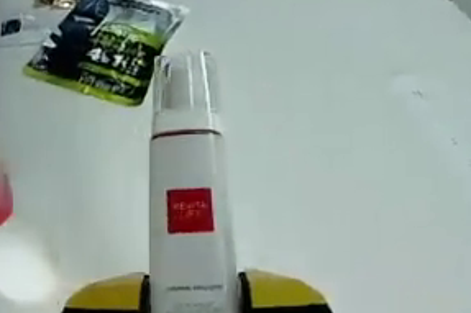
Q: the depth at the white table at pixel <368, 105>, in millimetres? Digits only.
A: 347
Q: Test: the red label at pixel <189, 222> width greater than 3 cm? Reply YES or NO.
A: NO
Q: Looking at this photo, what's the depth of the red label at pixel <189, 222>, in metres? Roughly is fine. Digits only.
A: 0.11
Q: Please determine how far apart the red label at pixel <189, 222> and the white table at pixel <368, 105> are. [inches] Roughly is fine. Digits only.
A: 12
